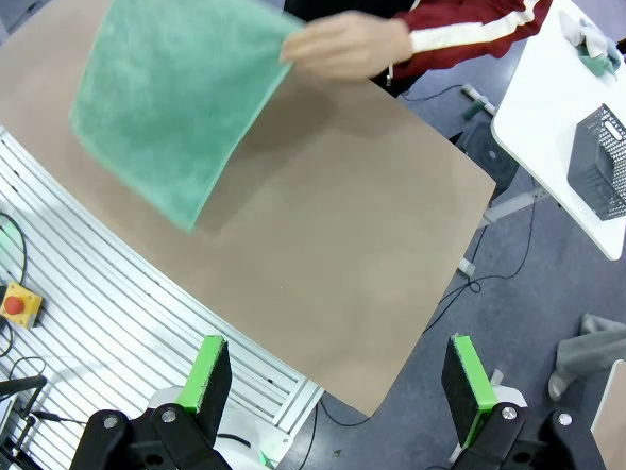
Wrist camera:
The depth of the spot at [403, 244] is 0.743 m.
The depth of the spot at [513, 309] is 1.782 m.
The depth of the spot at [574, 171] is 0.900 m.
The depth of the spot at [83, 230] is 0.741 m.
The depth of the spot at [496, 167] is 1.433 m.
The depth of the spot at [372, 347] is 0.678 m.
